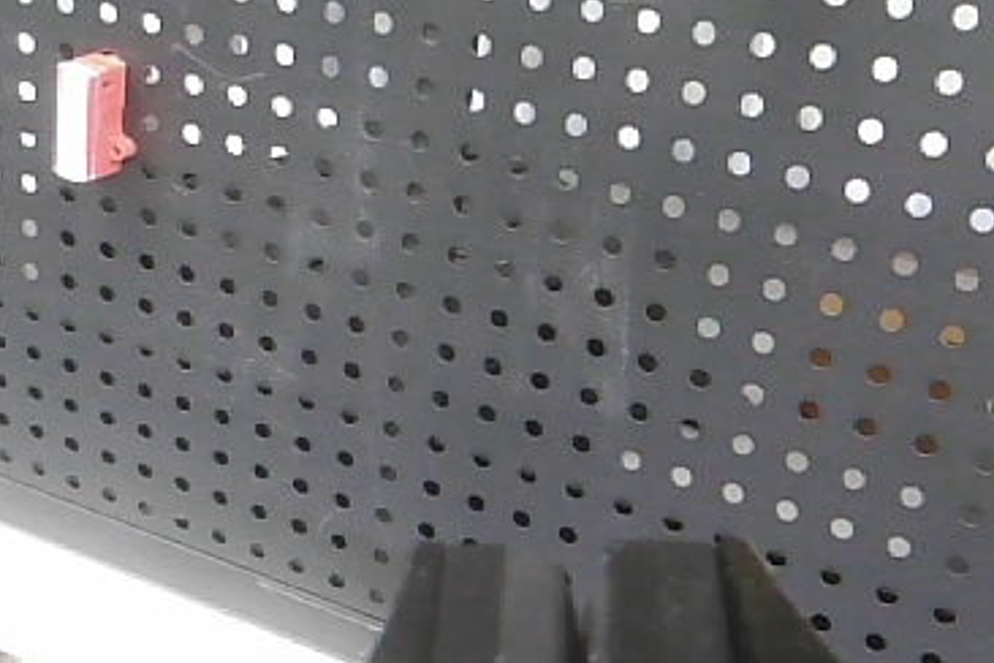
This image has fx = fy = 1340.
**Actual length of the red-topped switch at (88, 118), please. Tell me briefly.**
Measured end to end, the red-topped switch at (88, 118) is approximately 1.6 inches.

